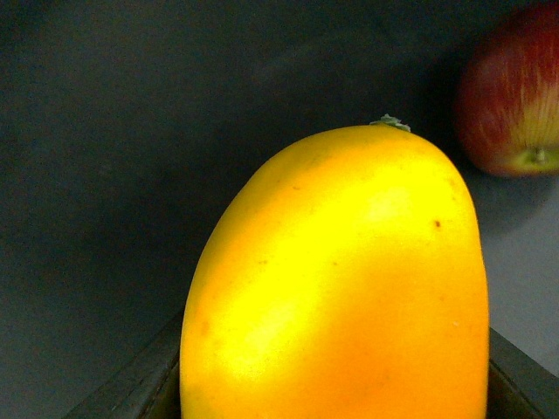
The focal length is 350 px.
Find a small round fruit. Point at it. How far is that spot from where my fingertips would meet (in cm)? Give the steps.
Where the fingertips would meet: pixel (307, 291), depth ~ 10.0 cm
Small round fruit: pixel (510, 86), depth ~ 14.5 cm
Ahead = object depth - fingertip depth = 14.5 - 10.0 = 4.5 cm
Right of the fingertips ~ 8.9 cm
Down from the fingertips ~ -7.6 cm
Straight-line distance = sqrt(ahead**2 + right**2 + down**2) = sqrt(4.5**2 + 8.9**2 + (-7.6)**2) = 12.5 cm
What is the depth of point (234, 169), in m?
0.237
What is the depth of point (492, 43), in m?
0.152
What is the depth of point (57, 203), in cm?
26.9
